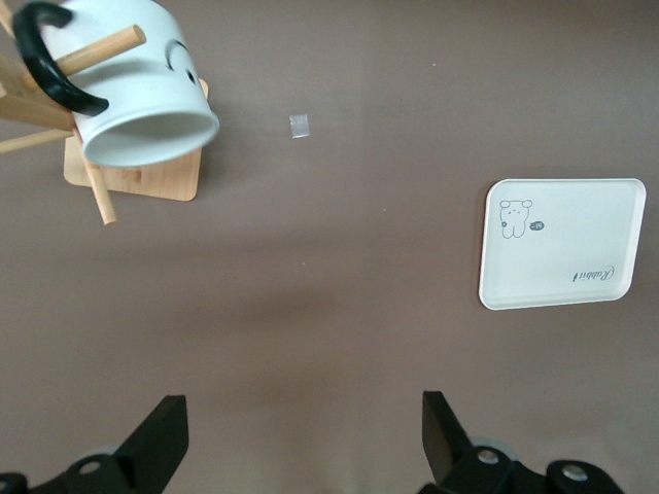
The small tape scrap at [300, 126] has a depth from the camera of fifty-six centimetres.
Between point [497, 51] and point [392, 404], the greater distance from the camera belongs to point [392, 404].
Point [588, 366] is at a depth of seventy-six centimetres.
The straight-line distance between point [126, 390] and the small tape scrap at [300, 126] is forty-six centimetres.
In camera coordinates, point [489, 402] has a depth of seventy-two centimetres.
